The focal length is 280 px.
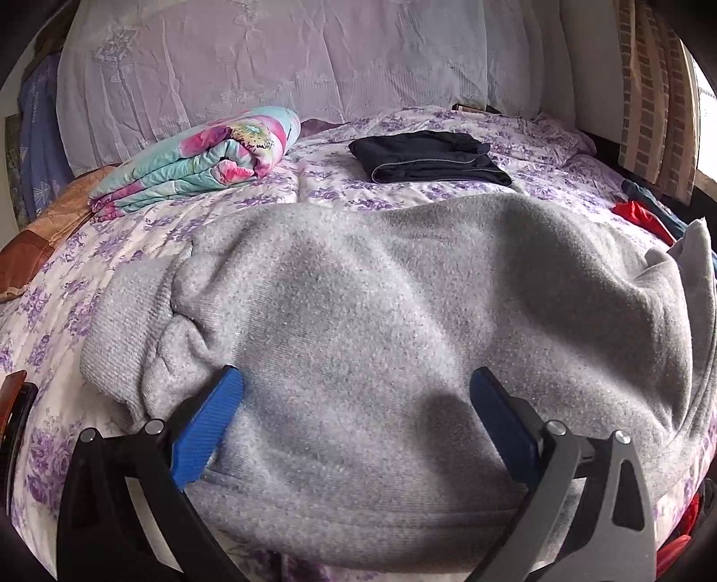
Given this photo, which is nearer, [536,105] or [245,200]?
[245,200]

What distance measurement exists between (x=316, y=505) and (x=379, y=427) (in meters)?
0.040

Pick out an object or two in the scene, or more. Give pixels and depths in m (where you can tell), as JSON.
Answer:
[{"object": "grey pants", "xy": [403, 305], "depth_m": 0.133}, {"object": "bed", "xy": [53, 313]}]

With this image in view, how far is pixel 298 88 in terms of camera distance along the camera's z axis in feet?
2.048

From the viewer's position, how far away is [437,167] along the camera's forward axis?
0.400m

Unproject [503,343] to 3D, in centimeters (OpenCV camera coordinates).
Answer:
(7.4, 2.5, 12.4)

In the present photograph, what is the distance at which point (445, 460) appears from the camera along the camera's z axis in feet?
0.292

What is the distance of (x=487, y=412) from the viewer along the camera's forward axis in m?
0.089

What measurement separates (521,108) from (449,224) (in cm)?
88.7

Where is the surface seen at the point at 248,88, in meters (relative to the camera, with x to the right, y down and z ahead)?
(-0.312, -0.597, 0.591)

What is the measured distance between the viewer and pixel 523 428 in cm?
6.6

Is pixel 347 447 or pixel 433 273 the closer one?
pixel 347 447

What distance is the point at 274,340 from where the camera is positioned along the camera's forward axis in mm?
113

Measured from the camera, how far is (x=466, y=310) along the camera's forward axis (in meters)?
0.138

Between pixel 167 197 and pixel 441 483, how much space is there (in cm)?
54.6

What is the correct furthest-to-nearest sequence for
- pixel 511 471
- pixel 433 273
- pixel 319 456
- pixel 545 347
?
pixel 433 273
pixel 545 347
pixel 319 456
pixel 511 471

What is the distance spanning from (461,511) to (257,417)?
8.8 centimetres

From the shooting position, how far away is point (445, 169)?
40.3 centimetres
